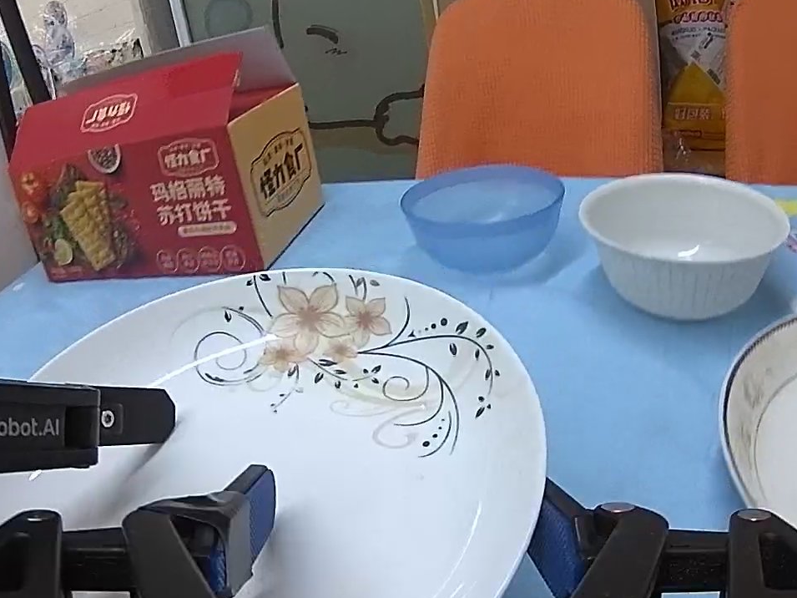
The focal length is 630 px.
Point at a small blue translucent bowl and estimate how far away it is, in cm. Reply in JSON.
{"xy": [455, 230], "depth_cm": 34.0}
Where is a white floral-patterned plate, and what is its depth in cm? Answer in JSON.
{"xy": [395, 418], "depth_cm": 16.7}
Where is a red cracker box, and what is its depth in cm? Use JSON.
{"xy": [181, 169], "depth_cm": 39.9}
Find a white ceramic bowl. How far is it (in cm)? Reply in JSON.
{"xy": [682, 275], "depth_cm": 26.7}
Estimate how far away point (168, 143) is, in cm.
39.0
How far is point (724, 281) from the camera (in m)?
0.266
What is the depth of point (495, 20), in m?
0.842
